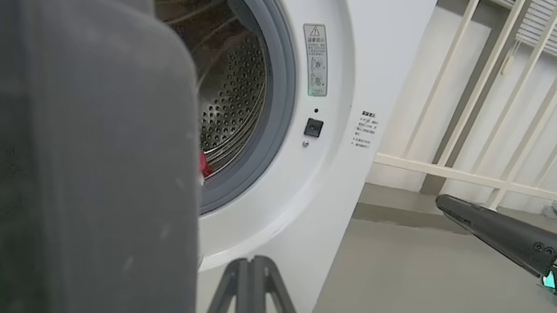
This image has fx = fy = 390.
**How far away from the viewer does pixel (348, 22) sit? Reply in plain English.**
From the lens, pixel (348, 22) is about 44.4 cm away.

**Need depth of pixel (334, 286) from the camera. Reply in plain English.**
The estimated depth of pixel (334, 286) from the camera is 94.2 cm.

**please estimate depth for pixel (303, 85)
Reply in plain English.**
The scene depth at pixel (303, 85) is 46.9 cm.

**At what distance from the camera does pixel (308, 164) appear? Reply in plain English.**
From where the picture was taken, pixel (308, 164) is about 50.5 cm away.

**how far pixel (303, 85) from pixel (334, 286)
Reply in plain English.**
The real-world distance between pixel (303, 85) and pixel (334, 286) is approximately 62.9 cm.

